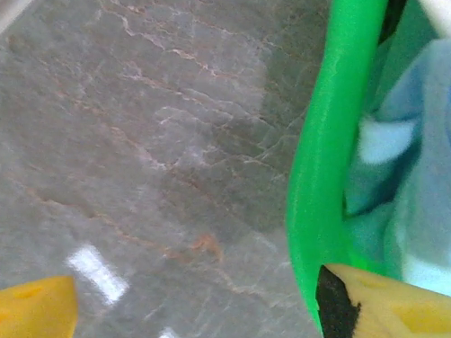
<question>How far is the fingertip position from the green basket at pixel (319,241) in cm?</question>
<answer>The gap is 5.1 centimetres.</answer>
